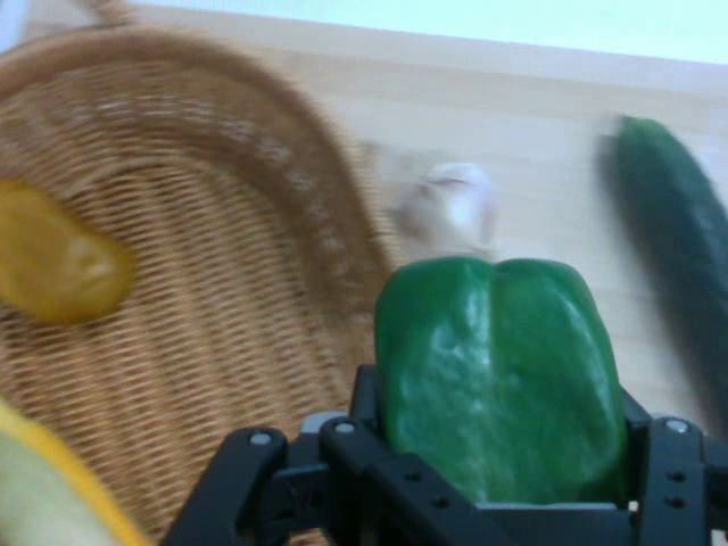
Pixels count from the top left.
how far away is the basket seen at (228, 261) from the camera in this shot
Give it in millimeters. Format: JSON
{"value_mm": 381}
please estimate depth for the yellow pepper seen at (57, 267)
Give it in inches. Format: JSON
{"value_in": 13.2}
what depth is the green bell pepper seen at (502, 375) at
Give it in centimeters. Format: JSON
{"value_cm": 13.9}
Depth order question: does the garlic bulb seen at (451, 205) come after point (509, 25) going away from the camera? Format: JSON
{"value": false}
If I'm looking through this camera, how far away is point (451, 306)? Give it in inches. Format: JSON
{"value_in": 5.7}
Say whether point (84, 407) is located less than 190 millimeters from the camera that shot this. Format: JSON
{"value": false}
